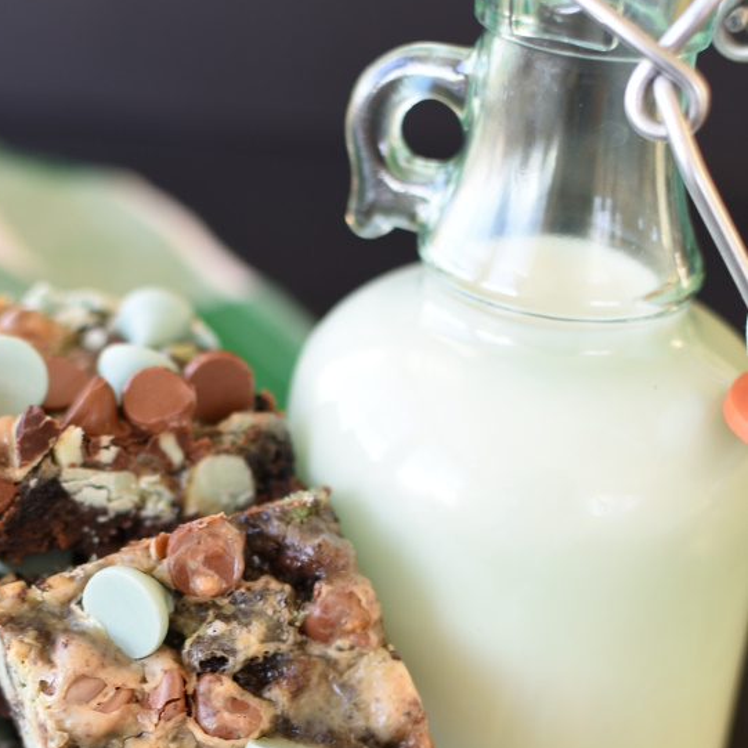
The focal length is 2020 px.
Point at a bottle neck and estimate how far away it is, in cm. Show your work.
Location: (560, 192)
Edges: (480, 43), (627, 317)
Size in the image = √((627 − 480)² + (317 − 43)²) = 311 px
Actual size ≈ 4.0 cm
Depth = focal length × actual size / size in the image = 2020 × 4.0 / 311 = 26.0 cm
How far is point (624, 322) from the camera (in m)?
0.256
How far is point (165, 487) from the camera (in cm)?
26.2
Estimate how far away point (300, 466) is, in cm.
28.0
